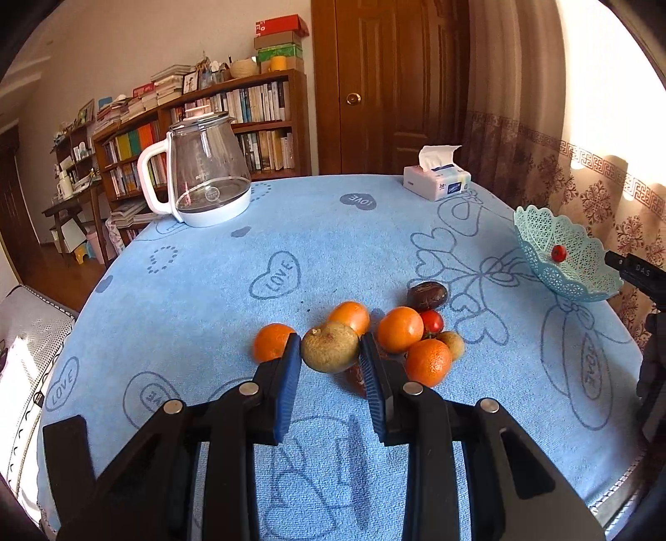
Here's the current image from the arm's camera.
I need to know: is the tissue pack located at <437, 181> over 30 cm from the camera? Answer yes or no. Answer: Yes
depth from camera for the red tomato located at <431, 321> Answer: Looks like 21.1 cm.
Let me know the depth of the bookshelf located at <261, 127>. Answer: Looks like 107.8 cm.
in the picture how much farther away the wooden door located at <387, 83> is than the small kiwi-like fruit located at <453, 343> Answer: The wooden door located at <387, 83> is 84.9 cm farther back.
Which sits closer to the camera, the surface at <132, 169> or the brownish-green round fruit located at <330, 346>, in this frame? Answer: Closer: the brownish-green round fruit located at <330, 346>
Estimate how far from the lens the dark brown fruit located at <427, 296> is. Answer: Looks like 22.6 cm.
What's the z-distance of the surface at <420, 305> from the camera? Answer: Roughly 22.8 cm.
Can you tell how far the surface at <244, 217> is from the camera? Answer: 41.0 cm or so.
